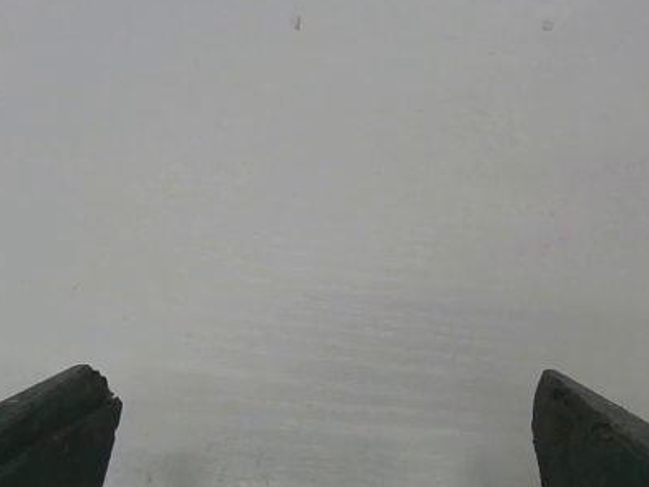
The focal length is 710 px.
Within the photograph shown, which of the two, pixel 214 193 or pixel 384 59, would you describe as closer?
pixel 214 193

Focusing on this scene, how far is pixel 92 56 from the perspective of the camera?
0.274 meters

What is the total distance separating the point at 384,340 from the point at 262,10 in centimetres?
14.9

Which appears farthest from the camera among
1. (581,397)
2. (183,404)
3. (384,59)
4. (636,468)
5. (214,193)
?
(384,59)

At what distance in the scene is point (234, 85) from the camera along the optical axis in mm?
264

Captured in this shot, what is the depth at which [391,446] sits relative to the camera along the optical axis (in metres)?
0.188

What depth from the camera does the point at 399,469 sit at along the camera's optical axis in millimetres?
185

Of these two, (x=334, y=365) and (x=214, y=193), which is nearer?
(x=334, y=365)

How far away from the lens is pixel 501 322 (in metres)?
0.207

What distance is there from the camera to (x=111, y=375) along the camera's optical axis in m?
0.202

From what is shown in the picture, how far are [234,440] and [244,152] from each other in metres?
0.101

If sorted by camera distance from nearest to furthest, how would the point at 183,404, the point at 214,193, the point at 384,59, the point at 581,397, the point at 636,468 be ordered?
1. the point at 636,468
2. the point at 581,397
3. the point at 183,404
4. the point at 214,193
5. the point at 384,59

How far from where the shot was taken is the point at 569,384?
130mm

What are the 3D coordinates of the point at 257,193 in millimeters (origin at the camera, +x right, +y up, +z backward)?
(-22, 16, -236)

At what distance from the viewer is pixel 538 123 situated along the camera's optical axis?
249mm

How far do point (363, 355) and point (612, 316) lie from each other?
75 mm

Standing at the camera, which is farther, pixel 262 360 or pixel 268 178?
pixel 268 178

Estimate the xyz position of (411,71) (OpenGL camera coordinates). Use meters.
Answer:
(0.032, 0.062, -0.264)

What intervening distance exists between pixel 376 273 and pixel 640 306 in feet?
0.260

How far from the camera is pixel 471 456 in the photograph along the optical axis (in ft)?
0.609

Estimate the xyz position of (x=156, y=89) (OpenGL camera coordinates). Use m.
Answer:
(-0.061, 0.055, -0.263)

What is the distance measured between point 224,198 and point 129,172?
3.5cm

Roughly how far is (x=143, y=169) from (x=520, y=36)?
148mm
